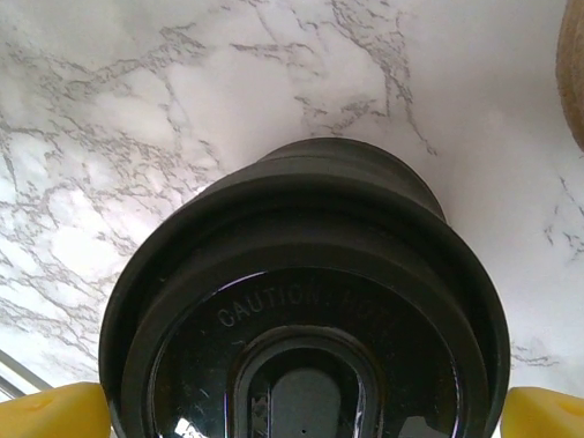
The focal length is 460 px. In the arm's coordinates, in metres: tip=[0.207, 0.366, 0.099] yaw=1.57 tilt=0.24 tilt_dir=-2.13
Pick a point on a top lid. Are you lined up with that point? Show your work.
Top lid: at (302, 343)
Spot straight below the gripper: (305, 407)
Error right in the image ≈ 0.001 m
Error up in the image ≈ 0.018 m
Image right, in the arm's axes = (cos(yaw), sin(yaw)) = (cos(1.57), sin(1.57)) = (0.001, 1.000)
Image up, in the arm's axes = (-sin(yaw), cos(yaw)) = (-1.000, 0.001)
Move = error right * image right + error up * image up = 0.001 * (0.001, 1.000) + 0.018 * (-1.000, 0.001) = (-0.018, 0.001) m
Goal = tip + move = (0.207, 0.366) + (-0.018, 0.001) = (0.189, 0.367) m
Distance to move = sqrt((-0.018)^2 + 0.001^2) = 0.018 m
Lined up (within 0.02 m)? 0.018 < 0.02, so yes
